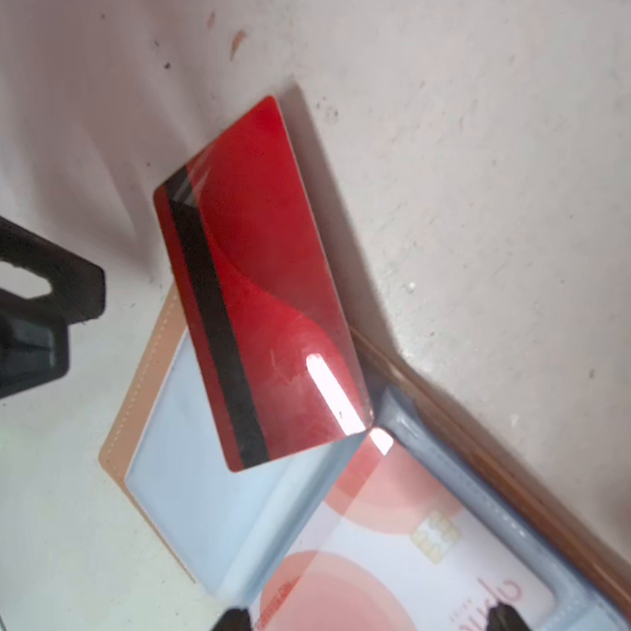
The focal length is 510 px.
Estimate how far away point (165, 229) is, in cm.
15.5
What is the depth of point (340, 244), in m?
0.14
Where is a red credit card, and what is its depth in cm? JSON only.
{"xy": [289, 399], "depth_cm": 13.6}
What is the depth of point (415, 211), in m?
0.12
